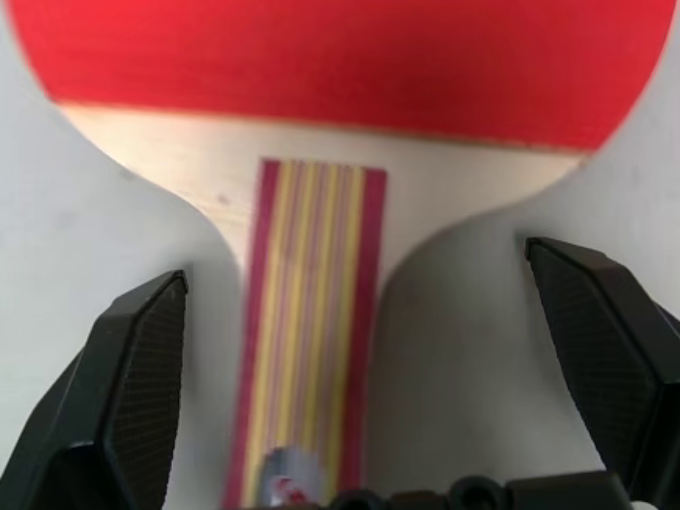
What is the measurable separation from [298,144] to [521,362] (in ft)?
0.254

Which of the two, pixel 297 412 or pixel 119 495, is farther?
pixel 297 412

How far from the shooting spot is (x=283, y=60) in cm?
15.2

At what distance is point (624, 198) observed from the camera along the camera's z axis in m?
0.155

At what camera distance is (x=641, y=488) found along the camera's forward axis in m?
0.093

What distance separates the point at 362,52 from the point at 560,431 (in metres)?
0.105

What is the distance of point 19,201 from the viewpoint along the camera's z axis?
0.151 metres

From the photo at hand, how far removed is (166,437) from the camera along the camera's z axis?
0.370ft

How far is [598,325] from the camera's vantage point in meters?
0.101

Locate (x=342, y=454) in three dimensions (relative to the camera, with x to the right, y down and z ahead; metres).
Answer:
(0.001, 0.046, 0.143)

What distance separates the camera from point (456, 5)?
0.150 meters

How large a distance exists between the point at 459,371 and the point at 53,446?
0.097 m

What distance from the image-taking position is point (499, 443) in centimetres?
15.0

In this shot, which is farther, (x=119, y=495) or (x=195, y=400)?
(x=195, y=400)

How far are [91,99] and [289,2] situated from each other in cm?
5.4

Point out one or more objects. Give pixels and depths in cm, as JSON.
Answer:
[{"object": "paddle", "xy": [337, 5], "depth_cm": 15.1}]

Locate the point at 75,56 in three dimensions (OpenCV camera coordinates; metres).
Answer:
(-0.065, -0.049, 0.151)

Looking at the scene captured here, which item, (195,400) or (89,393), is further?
(195,400)
